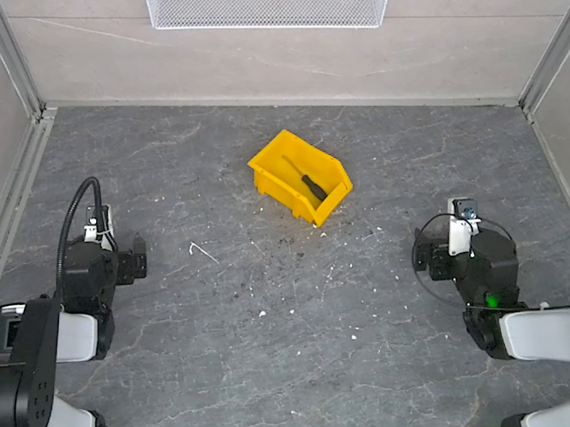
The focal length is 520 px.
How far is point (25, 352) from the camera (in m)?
0.47
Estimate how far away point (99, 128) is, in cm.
119.4
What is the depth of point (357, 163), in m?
1.13
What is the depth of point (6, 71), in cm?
114.7
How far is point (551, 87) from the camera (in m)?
1.21
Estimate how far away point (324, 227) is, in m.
1.01
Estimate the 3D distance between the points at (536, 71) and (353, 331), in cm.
75.8
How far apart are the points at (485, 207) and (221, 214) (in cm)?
53.7
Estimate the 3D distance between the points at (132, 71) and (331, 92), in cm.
47.6
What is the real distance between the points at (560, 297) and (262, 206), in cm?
56.8
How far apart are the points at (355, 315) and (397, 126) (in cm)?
47.5
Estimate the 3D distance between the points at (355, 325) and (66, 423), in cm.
49.1
